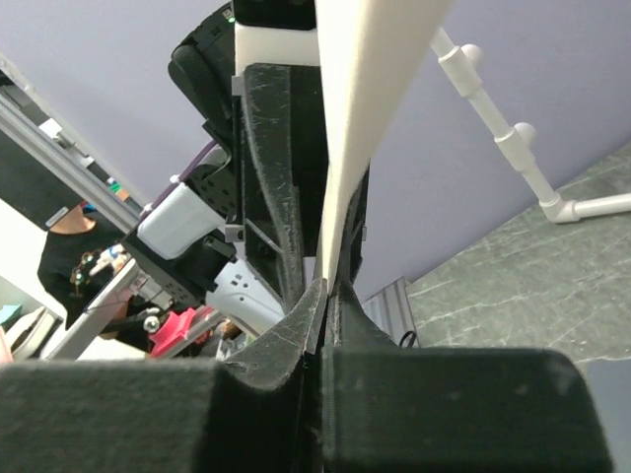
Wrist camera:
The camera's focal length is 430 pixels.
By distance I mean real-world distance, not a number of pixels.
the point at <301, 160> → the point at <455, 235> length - 66.3cm
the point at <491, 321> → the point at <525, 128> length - 29.5cm
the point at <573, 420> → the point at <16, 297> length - 364.0cm
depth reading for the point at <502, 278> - 67.5cm
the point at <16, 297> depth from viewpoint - 302.8cm
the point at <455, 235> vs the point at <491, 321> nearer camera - the point at <491, 321>
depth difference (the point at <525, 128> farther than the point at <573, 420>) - 58.5cm
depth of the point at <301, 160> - 20.8cm
